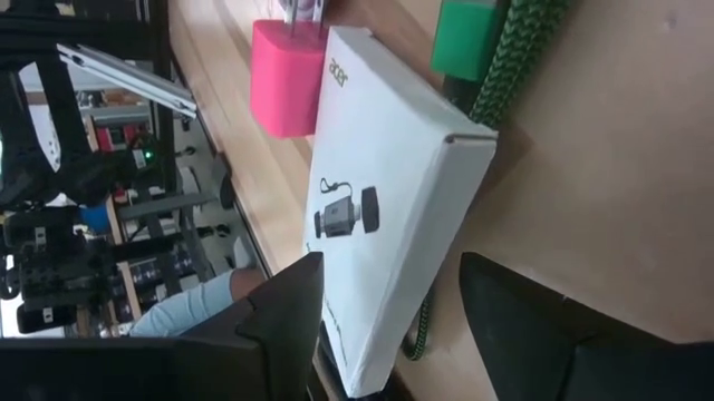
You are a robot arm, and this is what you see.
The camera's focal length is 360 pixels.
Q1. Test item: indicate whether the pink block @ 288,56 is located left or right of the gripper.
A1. left

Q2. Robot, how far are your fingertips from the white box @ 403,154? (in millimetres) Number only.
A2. 37

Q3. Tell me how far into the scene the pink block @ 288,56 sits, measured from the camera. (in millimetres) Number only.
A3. 134

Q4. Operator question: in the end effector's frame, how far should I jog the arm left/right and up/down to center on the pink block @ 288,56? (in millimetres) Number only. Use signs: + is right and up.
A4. -37, 60

